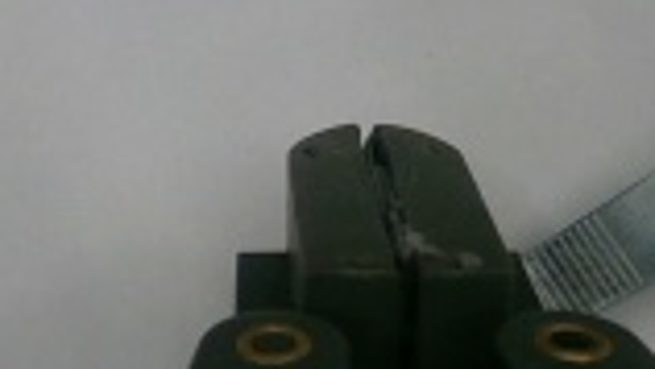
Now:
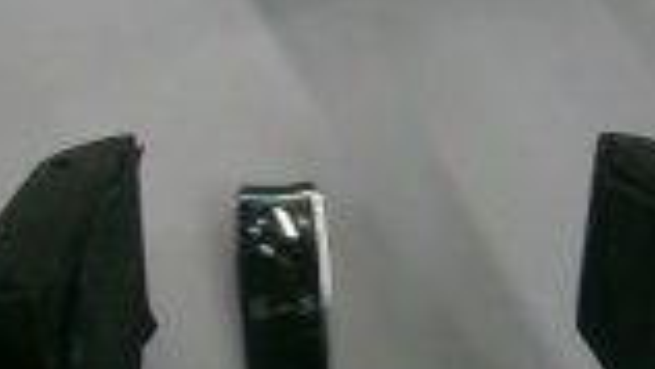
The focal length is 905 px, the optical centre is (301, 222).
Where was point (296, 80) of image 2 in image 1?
out of view
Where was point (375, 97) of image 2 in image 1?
out of view
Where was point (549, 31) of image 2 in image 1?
out of view
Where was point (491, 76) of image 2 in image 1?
out of view
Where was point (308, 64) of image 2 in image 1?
out of view
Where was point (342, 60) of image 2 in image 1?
out of view
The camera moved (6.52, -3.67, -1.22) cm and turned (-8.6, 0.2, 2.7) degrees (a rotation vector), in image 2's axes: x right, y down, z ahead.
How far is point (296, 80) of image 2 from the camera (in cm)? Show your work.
Match in image 1: out of view, so can't triangulate
Depth ≈ 13.7 cm
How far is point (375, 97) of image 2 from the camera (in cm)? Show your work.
Match in image 1: out of view, so can't triangulate
Depth ≈ 13.7 cm
